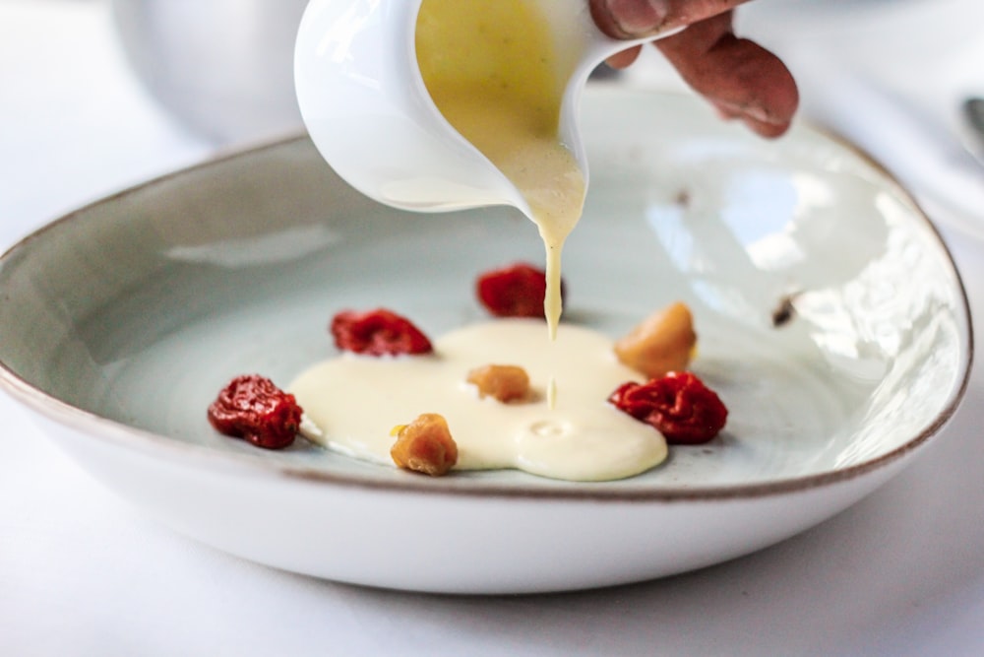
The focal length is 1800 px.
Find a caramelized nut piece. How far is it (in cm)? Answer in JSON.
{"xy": [659, 342], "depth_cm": 39.9}
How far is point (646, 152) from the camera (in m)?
0.462
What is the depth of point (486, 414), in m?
0.377
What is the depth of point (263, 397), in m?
0.366
